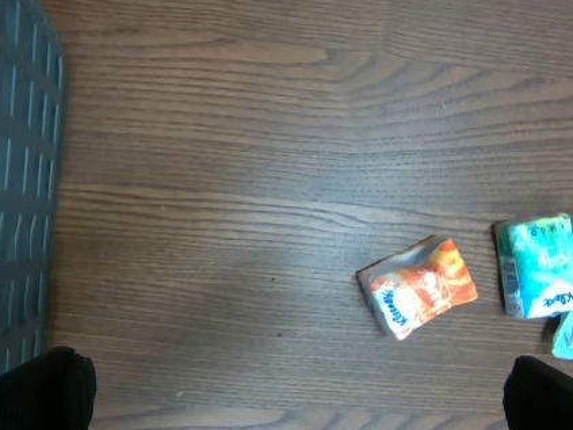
Could you work out the distance between the surface at column 103, row 117 and the surface at column 359, row 252, in centimetres? Leave out the unit.
22.2
depth from camera for the surface at column 306, row 220
Answer in centimetres. Leave out the unit.
34.4
Please report the distance between the lens and the surface at column 253, row 227. Answer in centimetres. Leave out the unit.
34.1
Is the gap between the camera and the surface at column 201, row 110 smaller than 71 centimetres? True or false?
True.
What's the depth of the surface at column 462, row 422 in this frame, in centimetres? Leave out the unit.
34.7
what depth is the surface at column 340, row 427 at
Answer in centimetres. Leave out the unit.
33.9
